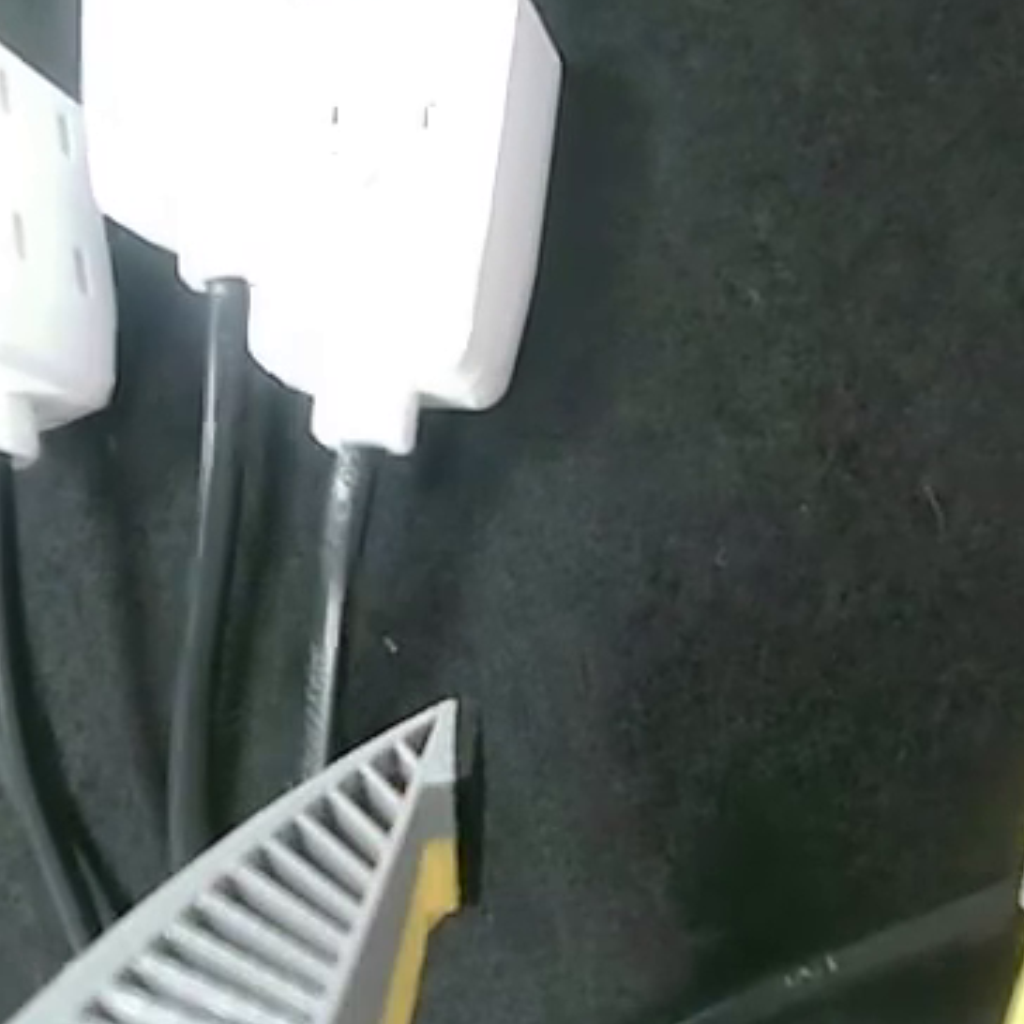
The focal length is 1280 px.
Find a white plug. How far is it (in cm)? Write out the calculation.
Pixel: (389, 268)
Endpoints: (272, 181), (541, 226)
Apparent span = sqrt((541 - 272)^2 + (226 - 181)^2) = 273 px
Physical span ≈ 3.3 cm
Distance from the camera = focal length * physical span / apparent span = 1280 * 3.3 / 273 = 15.5 cm
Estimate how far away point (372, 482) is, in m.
0.153
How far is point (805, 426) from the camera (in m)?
0.148
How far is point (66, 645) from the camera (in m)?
0.179
